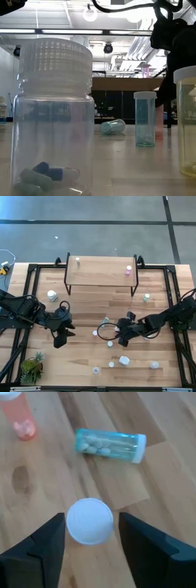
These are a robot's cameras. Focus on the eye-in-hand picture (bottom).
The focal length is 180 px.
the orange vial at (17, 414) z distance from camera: 15.6 cm
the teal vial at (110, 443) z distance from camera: 16.9 cm
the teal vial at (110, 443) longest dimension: 6.4 cm
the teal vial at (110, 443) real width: 2.4 cm
